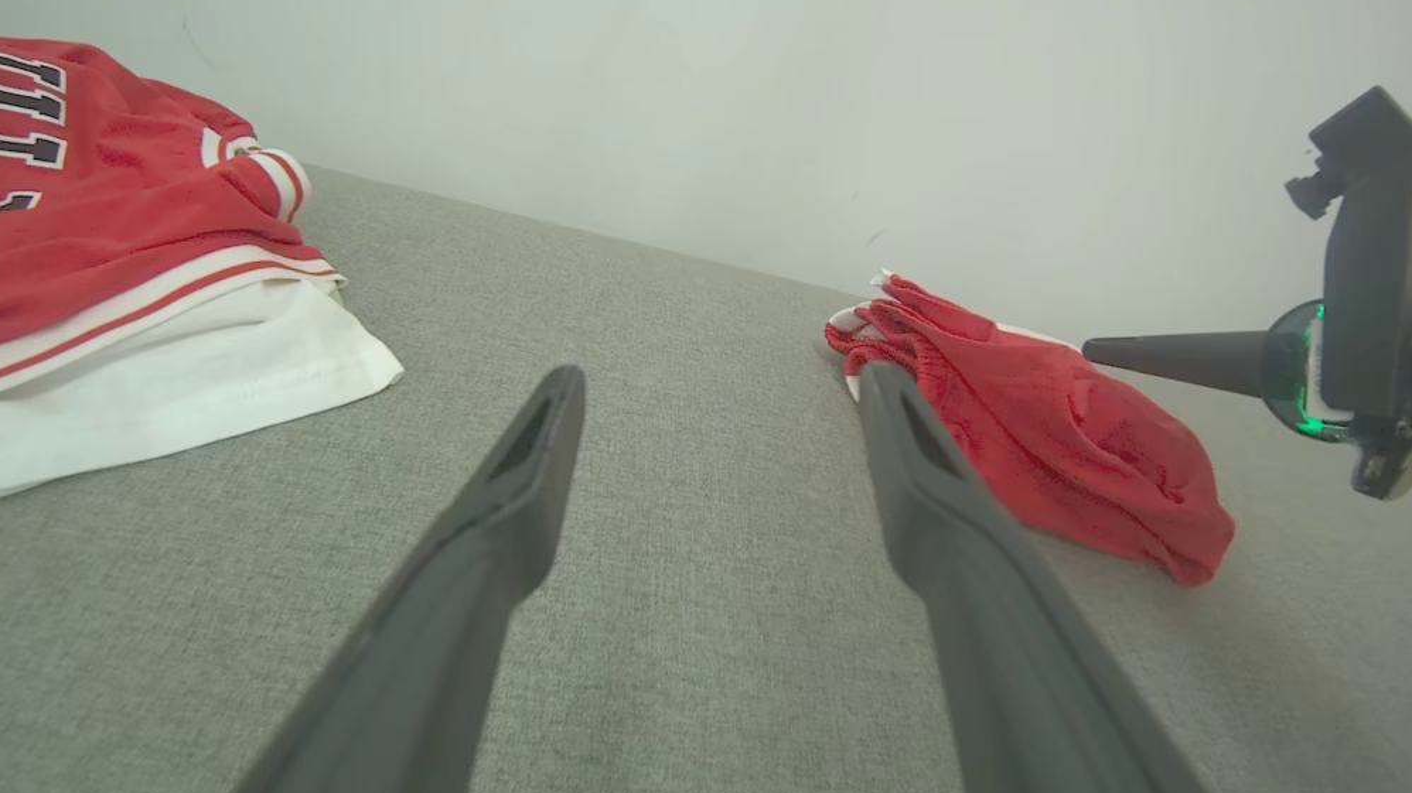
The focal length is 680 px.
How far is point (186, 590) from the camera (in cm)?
17.9
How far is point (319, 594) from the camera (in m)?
0.189
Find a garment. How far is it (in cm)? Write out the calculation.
Location: (1053, 467)
Edges: (852, 308), (1226, 551)
Apparent span = √((1226 - 852)² + (551 - 308)²) = 446 px
Real span ≈ 19.3 cm
Depth = focal length × real span / apparent span = 680 × 19.3 / 446 = 29.4 cm
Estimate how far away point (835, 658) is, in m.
0.219
